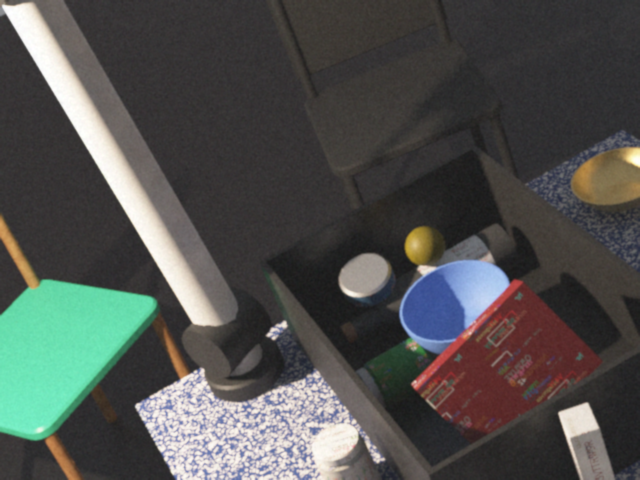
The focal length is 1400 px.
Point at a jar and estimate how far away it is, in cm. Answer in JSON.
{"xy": [344, 454], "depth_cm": 190.8}
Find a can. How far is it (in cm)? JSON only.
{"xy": [367, 280], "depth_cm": 218.4}
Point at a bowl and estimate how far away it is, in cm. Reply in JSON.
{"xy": [449, 301], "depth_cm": 213.3}
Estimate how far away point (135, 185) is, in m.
2.045
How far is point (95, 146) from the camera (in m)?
2.016
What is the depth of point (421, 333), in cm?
209.5
